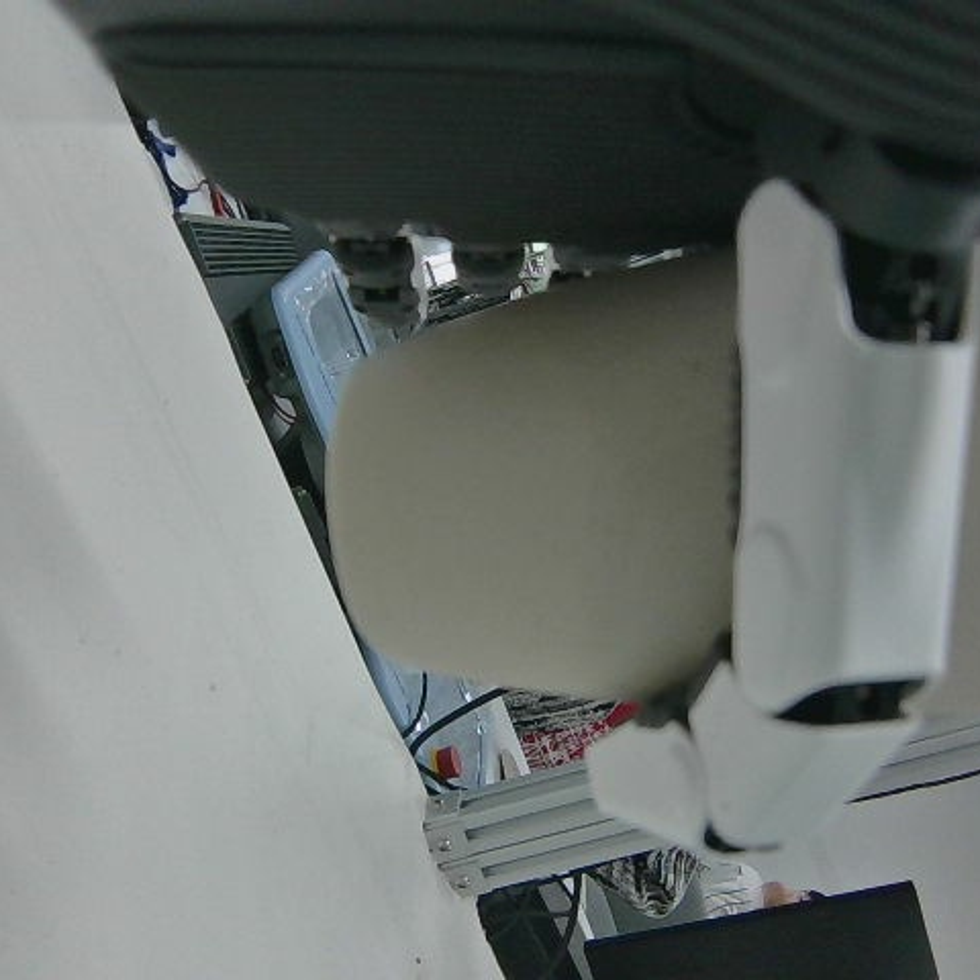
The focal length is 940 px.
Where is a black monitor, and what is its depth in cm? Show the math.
Position in the image: (862, 934)
Opposite edges: (646, 931), (925, 931)
Apparent size = 925 - 646 = 279 px
Actual size ≈ 25.2 cm
Depth = focal length × actual size / apparent size = 940 × 25.2 / 279 = 84.9 cm
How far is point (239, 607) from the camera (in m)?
0.460
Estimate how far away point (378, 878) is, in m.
0.522
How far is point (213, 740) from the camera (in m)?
0.398
